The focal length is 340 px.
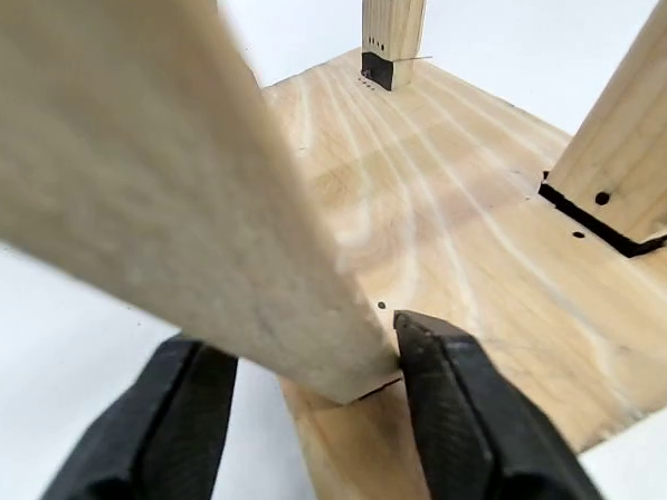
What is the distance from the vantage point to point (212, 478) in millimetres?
67

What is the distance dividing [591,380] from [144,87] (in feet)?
0.376

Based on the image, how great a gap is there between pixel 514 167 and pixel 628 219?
5.5 cm

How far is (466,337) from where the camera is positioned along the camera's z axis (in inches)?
2.76

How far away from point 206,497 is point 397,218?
120 mm

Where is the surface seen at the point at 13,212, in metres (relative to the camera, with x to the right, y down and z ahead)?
(-0.035, -0.004, 0.036)

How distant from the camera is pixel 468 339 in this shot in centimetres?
6.9

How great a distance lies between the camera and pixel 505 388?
59 mm

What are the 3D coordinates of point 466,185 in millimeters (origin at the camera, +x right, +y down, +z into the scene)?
(61, -29, 161)

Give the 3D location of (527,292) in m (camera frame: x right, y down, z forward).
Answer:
(0.064, 0.015, 0.113)

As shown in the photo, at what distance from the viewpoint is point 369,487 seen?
3.05 inches

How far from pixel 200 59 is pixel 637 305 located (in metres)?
0.133

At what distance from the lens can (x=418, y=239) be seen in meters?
0.137

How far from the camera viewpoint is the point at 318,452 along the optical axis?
8.4 cm

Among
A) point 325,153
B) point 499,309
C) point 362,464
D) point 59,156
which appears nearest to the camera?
point 59,156

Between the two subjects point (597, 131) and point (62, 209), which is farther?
point (597, 131)

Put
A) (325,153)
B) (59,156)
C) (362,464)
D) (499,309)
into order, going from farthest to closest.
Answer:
(325,153), (499,309), (362,464), (59,156)

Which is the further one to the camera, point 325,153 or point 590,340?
point 325,153

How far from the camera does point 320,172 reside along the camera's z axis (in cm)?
18.7

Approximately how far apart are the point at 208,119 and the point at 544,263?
123 mm

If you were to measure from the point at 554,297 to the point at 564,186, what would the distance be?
4.9 cm

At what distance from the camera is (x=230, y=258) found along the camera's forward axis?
4.8 cm
